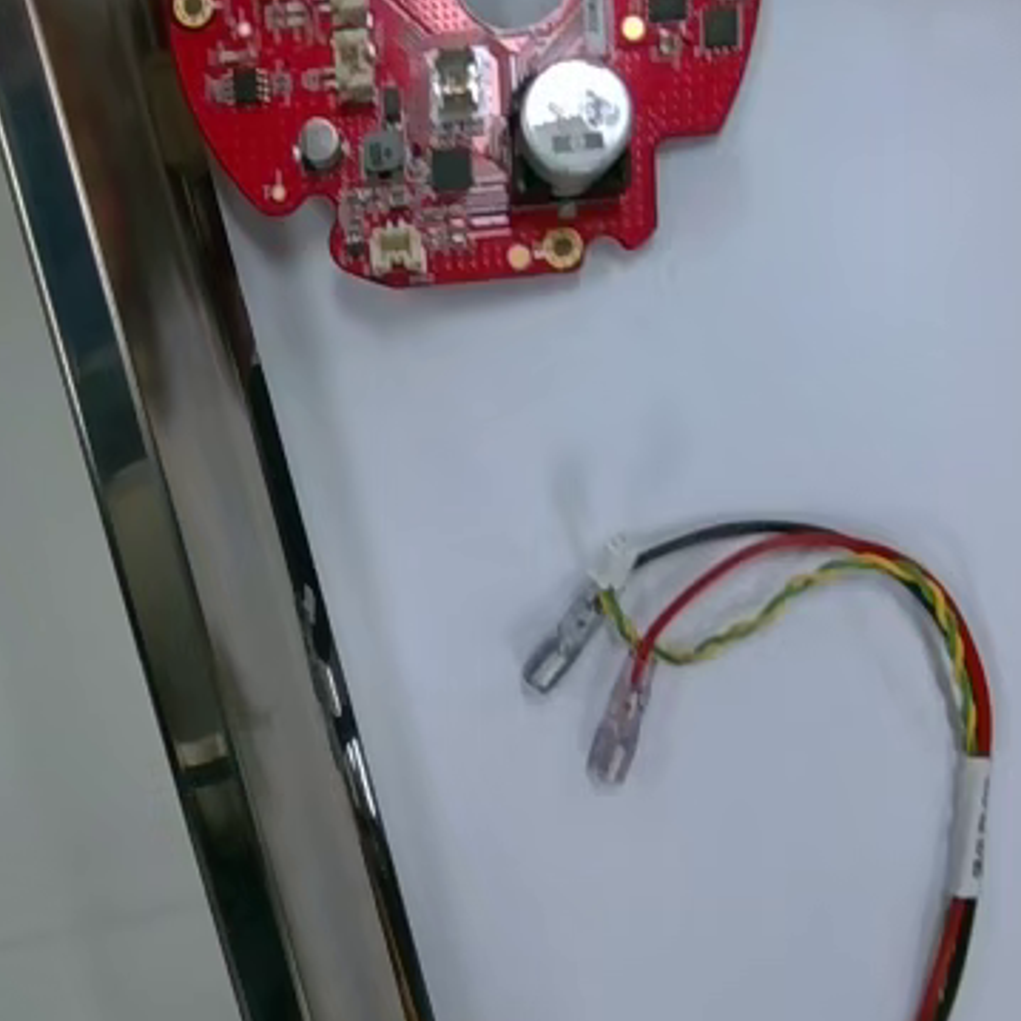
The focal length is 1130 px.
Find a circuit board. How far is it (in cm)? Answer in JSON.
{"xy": [405, 66], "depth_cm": 17.1}
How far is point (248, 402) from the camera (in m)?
0.193
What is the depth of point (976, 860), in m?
0.183
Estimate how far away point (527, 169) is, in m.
0.171
